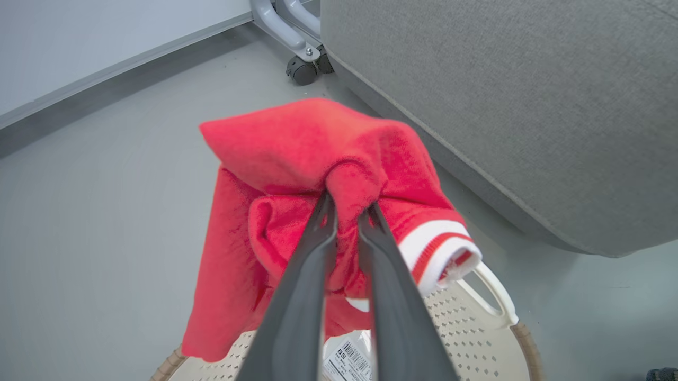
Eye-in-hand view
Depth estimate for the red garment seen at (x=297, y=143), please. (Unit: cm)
8 centimeters, roughly.

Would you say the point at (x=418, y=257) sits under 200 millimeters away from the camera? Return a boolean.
True

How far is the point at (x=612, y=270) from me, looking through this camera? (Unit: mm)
406 millimeters or so.

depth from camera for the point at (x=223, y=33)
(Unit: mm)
It's about 648 millimeters away.

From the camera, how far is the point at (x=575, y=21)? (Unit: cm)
About 20 centimeters from the camera.

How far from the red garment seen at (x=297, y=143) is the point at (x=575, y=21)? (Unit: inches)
Approximately 11 inches.

